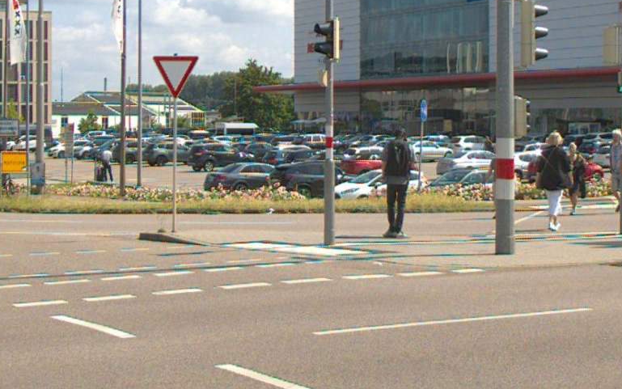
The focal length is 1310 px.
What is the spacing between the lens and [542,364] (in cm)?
841

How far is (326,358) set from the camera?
29.1 feet

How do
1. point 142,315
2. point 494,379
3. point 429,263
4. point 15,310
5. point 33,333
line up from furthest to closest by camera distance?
point 429,263 > point 15,310 > point 142,315 > point 33,333 > point 494,379

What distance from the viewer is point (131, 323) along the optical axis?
11.0 m

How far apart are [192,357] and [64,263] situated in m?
8.72

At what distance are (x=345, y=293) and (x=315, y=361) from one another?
3635mm

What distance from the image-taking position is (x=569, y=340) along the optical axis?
9428mm

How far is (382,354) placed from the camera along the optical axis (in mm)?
9176

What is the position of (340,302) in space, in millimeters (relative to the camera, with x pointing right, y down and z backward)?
(269, 934, -11987)

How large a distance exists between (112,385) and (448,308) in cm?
396

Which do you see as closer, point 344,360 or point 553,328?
point 344,360

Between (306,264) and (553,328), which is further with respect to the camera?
(306,264)

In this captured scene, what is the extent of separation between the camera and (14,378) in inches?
337

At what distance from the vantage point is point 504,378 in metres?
8.07

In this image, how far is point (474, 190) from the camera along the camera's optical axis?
3758 centimetres

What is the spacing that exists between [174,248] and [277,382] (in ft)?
39.4

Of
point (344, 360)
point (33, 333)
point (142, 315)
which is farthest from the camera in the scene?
point (142, 315)

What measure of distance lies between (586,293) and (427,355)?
3837 millimetres

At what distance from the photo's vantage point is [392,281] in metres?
13.7

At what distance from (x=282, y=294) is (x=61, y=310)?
2098 mm

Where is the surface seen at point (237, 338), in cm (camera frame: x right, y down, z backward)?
(-56, 104, -999)

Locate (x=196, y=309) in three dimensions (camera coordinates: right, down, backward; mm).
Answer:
(-1042, 991, -11892)
